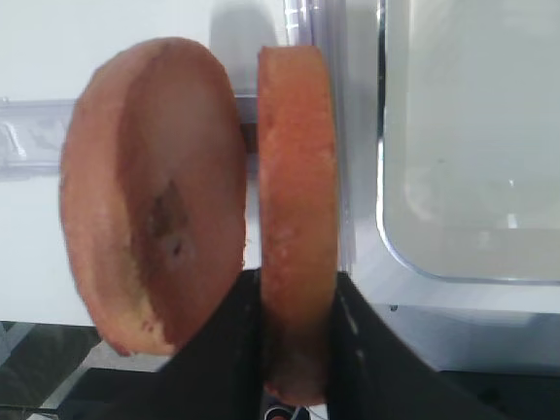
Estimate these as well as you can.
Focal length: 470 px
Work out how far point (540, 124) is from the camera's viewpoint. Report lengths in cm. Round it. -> Measured from the camera, point (540, 124) is 17 cm away.
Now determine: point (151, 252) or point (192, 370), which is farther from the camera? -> Looking at point (151, 252) and point (192, 370), the one further back is point (151, 252).
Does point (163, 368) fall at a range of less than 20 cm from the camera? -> yep
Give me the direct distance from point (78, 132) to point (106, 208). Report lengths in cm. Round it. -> Straight-line distance, point (78, 132) to point (106, 208): 2 cm.
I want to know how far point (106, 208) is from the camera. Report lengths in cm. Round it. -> From the viewpoint of this photo, point (106, 208) is 11 cm away.
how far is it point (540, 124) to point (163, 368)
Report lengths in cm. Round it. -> The vector from point (540, 124) to point (163, 368) has a length of 16 cm.
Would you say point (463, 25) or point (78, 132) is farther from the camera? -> Of point (463, 25) and point (78, 132), the one sitting further away is point (463, 25).
